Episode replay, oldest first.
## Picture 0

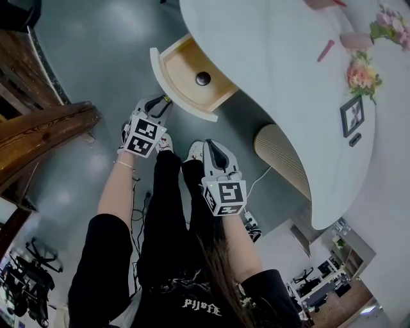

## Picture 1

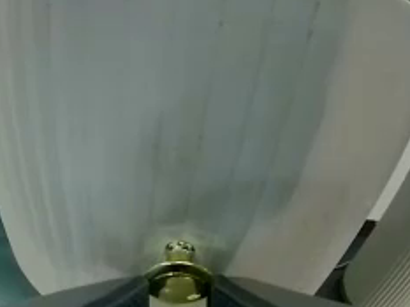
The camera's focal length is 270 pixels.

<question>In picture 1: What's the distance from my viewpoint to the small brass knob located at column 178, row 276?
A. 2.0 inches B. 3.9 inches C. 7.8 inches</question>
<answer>B. 3.9 inches</answer>
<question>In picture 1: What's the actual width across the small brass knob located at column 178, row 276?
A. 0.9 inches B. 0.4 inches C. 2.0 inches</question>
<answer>A. 0.9 inches</answer>
